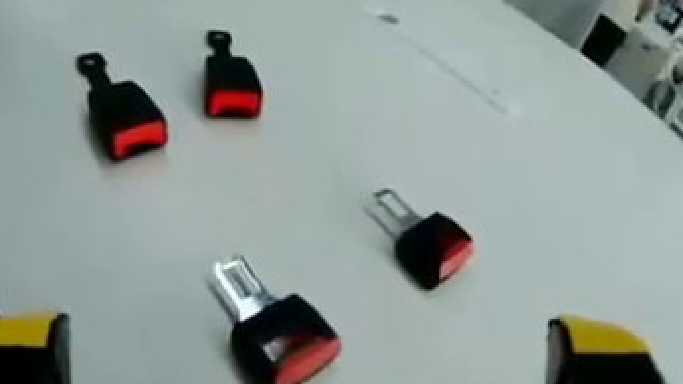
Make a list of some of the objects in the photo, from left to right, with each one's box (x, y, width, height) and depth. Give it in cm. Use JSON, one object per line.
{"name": "black red seat belt buckle", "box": [77, 53, 91, 109], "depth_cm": 28.8}
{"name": "black red seat belt buckle", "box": [204, 30, 59, 89], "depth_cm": 35.5}
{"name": "black red seat belt buckle", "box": [374, 188, 99, 101], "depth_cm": 27.4}
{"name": "gray chair", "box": [604, 24, 73, 77], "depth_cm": 217.3}

